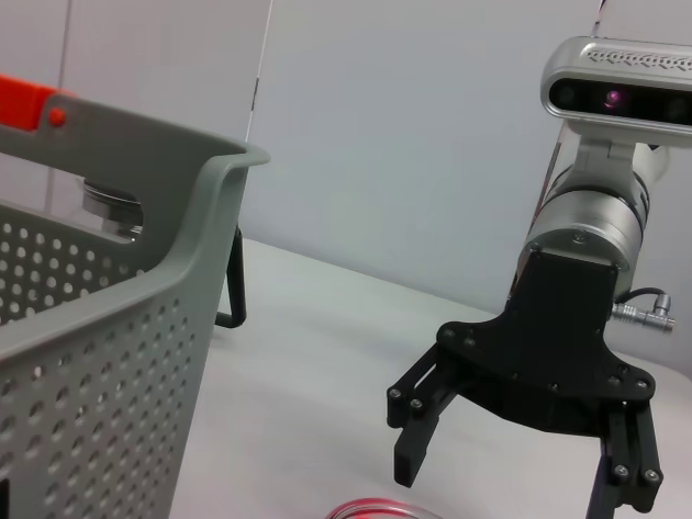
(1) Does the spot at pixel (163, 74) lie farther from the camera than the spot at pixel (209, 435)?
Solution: yes
